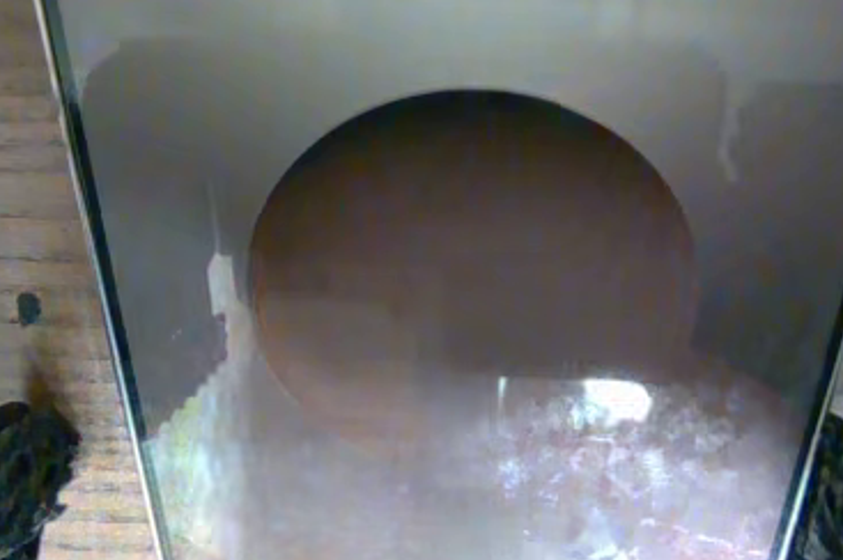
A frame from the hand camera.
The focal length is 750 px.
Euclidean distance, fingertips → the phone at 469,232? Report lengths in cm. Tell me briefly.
The distance from the fingertips to the phone at 469,232 is 3.5 centimetres.
